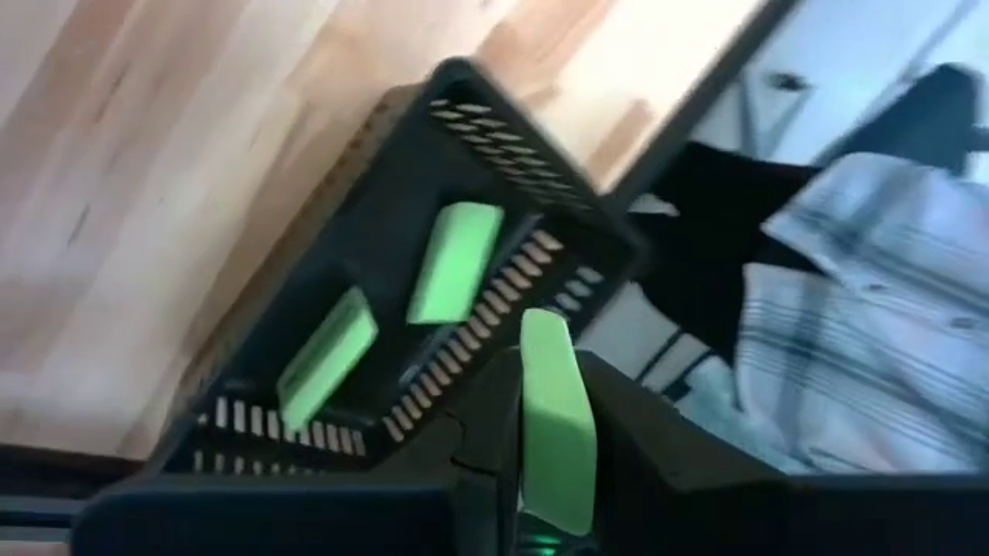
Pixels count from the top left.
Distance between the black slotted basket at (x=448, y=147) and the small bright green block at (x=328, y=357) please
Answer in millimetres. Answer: 89 mm
